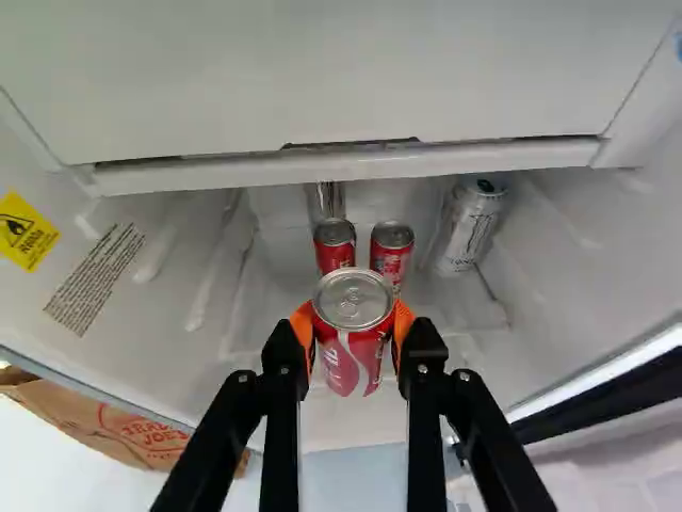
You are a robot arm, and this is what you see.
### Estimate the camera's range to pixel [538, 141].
about 16.4cm

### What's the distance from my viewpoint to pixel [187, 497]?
about 7.8cm

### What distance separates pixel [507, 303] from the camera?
about 34.3cm

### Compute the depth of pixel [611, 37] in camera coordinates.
about 11.3cm

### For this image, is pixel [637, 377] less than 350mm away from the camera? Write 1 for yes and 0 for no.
1

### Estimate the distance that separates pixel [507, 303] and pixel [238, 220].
about 41.3cm

